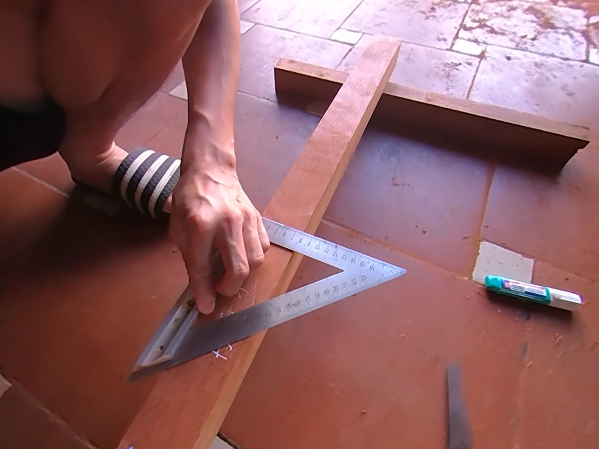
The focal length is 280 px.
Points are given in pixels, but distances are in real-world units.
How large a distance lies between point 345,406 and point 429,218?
29.2 cm

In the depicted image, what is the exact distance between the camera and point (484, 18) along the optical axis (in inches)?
30.61

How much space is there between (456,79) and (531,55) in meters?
0.248

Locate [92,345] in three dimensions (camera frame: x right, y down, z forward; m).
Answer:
(-0.259, 0.152, 0.357)

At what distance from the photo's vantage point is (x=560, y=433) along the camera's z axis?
300 mm

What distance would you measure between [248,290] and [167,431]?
0.414 feet

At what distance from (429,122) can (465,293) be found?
329 mm

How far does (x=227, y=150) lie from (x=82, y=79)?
131 millimetres

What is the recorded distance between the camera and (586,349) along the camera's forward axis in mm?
341

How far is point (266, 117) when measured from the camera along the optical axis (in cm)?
58.4

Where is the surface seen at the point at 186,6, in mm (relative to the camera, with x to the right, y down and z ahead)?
(-73, -142, 185)

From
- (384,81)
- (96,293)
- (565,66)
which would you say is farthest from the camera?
(565,66)

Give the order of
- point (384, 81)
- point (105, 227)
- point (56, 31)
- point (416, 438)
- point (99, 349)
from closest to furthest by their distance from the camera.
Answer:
point (56, 31)
point (416, 438)
point (99, 349)
point (105, 227)
point (384, 81)

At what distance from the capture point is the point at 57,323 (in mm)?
379

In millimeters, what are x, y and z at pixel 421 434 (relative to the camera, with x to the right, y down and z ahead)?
(130, 224, 304)

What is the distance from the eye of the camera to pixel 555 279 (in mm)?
389

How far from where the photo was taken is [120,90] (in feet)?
0.873

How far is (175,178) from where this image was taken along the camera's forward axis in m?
0.447

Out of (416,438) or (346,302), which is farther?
(346,302)

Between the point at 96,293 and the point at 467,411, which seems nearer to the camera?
the point at 467,411

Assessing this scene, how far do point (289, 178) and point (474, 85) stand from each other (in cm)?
53.9

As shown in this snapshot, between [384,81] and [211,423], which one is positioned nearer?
[211,423]

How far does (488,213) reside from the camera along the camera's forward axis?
1.499ft
